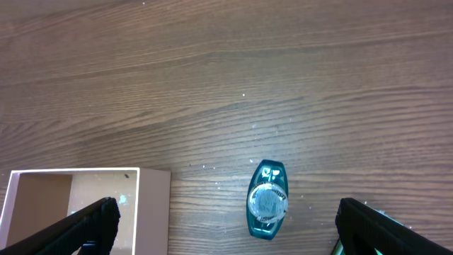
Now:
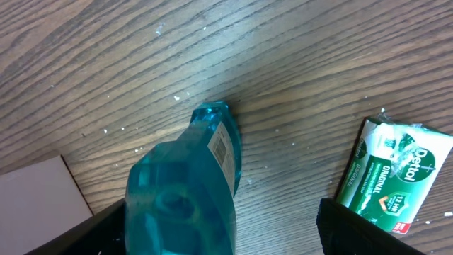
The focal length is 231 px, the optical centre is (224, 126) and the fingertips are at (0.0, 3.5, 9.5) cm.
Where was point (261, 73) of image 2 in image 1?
[300, 161]
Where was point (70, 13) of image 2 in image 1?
[214, 106]
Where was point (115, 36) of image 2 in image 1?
[231, 122]
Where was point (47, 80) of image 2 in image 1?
[186, 131]
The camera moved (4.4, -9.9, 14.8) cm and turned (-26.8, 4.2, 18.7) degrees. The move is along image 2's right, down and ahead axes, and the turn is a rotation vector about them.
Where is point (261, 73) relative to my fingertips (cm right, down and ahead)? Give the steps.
In image 1: (300, 161)
Lens distortion: small
Corrected for the turn = (300, 161) rotated by (26.8, -4.2, -18.7) degrees = (275, 27)
Disparity in y = 27 - 73 = -46 px
Pixels from centre = 27 - 126 = -99 px
Depth = (focal length * move down - pixels from centre * move ahead) / disparity = (231 * (-9.9) - (-99) * 14.8) / (-46) = (-2286.9 - (-1465.2)) / (-46) = -821.7 / (-46) = 17.9 cm
Right of the camera = (x - centre x) * depth / focal length = (261 - 224) * 17.9 / 231 = 2.9 cm
Down from the camera = (y - centre y) * depth / focal length = (73 - 126) * 17.9 / 231 = -4.1 cm
From the fingertips = (right, down, depth) - fingertips = (2.9, -4.1, 17.9) - (0.0, 3.5, 9.5) = (2.9, -7.6, 8.4) cm
Between the fingers? no
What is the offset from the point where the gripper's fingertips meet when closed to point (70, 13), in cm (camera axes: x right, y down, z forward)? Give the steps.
In image 1: (214, 106)
Lens distortion: small
Corrected for the turn = (214, 106) rotated by (26.8, -4.2, -18.7) degrees = (167, -7)
Disparity in x = 167 - 70 = 97 px
Pixels from centre = 167 - 224 = -57 px
Depth = (focal length * move right - pixels from centre * move ahead) / disparity = (231 * 4.4 - (-57) * 14.8) / 97 = (1016.4 - (-843.6)) / 97 = 1860 / 97 = 19.2 cm
Right of the camera ≈ -13.0 cm
Down from the camera ≈ -9.6 cm
From the fingertips = (right, down, depth) - fingertips = (-13.0, -9.6, 19.2) - (0.0, 3.5, 9.5) = (-13.0, -13.1, 9.7) cm
Between the fingers? no
